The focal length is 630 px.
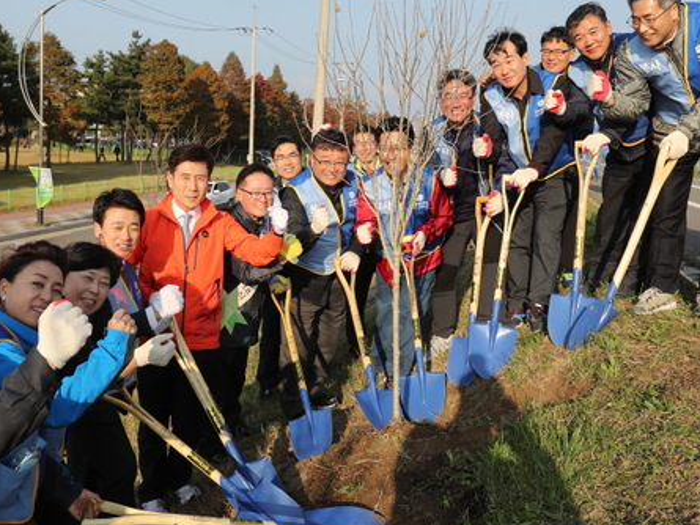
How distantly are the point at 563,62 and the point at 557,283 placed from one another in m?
1.92

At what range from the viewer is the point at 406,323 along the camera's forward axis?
4459 mm

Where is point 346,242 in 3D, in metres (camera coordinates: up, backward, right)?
(0.15, -4.60, -0.03)

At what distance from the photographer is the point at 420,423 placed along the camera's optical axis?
3.94 meters

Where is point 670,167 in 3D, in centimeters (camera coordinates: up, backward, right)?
(59, -395, 196)

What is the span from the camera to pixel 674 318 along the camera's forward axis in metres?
4.27

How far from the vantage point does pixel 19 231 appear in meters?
18.1

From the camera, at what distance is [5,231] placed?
701 inches

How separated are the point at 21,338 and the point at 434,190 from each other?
9.82 ft

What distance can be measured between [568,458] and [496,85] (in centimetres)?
262

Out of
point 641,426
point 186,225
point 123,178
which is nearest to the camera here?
point 641,426

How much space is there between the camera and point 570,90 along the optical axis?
14.1 feet

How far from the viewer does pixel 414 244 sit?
432 centimetres

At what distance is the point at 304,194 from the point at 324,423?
154cm

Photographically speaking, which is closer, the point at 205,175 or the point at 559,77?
the point at 205,175

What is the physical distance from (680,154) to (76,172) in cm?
3967

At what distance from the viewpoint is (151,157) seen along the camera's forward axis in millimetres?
9888

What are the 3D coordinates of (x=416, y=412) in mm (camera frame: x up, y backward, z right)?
(-951, -4039, 413)

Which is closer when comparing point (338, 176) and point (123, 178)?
point (338, 176)

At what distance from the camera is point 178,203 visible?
364 centimetres

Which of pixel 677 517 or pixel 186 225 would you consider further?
pixel 186 225

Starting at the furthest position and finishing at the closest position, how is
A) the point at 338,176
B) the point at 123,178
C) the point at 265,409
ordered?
the point at 123,178, the point at 265,409, the point at 338,176

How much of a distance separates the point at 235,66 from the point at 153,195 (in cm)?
4463
